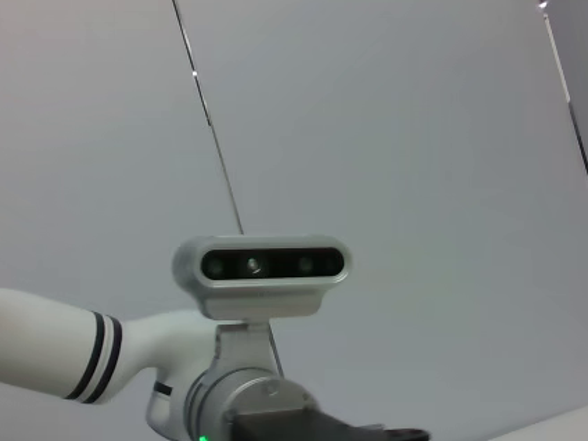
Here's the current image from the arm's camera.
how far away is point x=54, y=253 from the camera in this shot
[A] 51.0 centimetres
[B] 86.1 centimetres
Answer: [B]
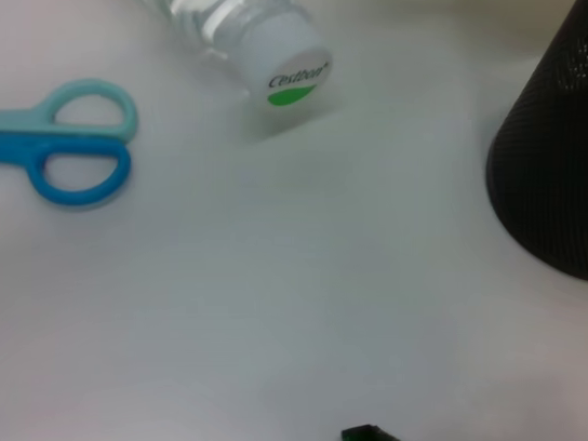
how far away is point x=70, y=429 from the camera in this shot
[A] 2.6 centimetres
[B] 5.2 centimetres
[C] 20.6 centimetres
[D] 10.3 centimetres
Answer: [C]
